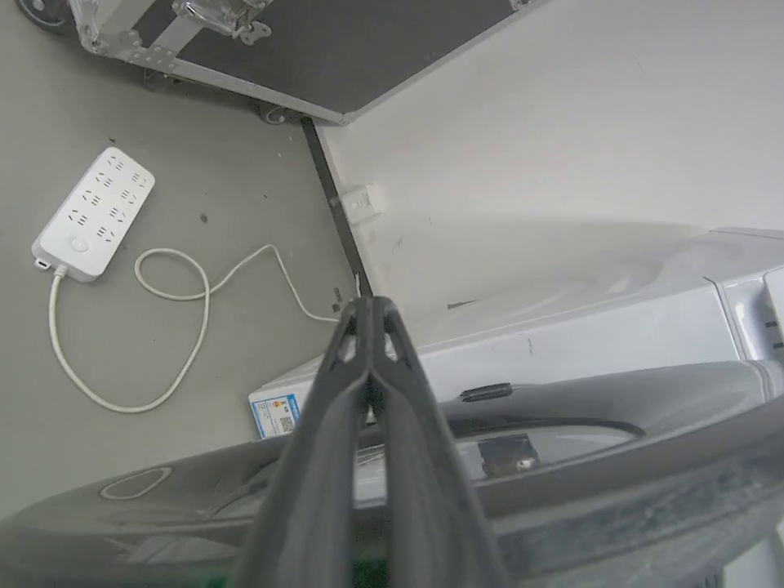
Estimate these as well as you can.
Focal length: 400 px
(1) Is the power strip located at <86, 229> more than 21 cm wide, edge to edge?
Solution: no
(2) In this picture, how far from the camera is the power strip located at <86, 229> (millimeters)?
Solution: Approximately 616 mm.
